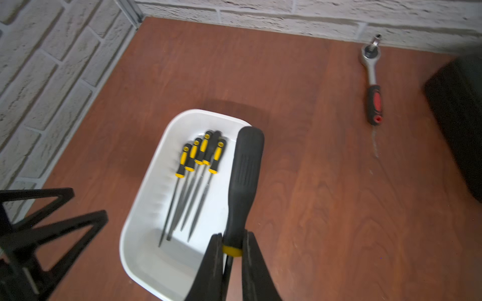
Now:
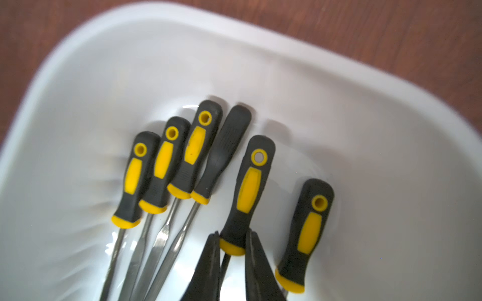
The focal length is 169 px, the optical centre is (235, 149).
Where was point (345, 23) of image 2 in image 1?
[255, 103]
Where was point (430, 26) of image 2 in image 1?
[281, 101]
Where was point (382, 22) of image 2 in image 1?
[266, 101]
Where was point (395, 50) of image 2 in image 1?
[271, 109]
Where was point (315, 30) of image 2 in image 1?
[246, 106]
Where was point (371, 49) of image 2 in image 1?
[263, 110]
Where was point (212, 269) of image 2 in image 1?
on the gripper
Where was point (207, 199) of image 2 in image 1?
[212, 160]
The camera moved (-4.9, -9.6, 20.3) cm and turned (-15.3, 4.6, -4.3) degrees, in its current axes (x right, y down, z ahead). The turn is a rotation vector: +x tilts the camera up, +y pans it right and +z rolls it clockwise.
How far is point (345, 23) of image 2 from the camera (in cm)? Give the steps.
In image 1: (255, 103)
Lens distortion: small, but non-square pixels can throw off triangulation
Estimated depth ≈ 11.2 cm
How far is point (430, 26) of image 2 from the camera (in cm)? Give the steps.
In image 1: (281, 101)
Lens distortion: small, but non-square pixels can throw off triangulation
Estimated depth ≈ 10.7 cm
